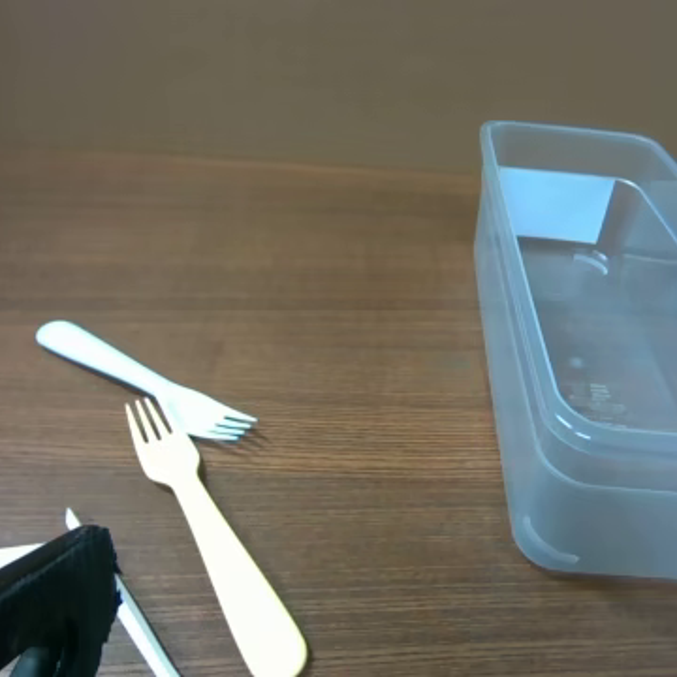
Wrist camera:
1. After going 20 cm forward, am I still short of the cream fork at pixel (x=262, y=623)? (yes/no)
no
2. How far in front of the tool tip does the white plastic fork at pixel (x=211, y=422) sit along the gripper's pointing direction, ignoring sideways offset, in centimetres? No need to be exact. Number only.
20
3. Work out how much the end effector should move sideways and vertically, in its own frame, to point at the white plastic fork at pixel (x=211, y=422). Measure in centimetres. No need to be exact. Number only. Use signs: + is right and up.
[-10, -11]
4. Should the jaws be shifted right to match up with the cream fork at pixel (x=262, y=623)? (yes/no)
no
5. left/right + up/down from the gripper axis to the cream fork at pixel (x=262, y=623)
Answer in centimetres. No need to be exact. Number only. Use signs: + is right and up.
[-6, -13]
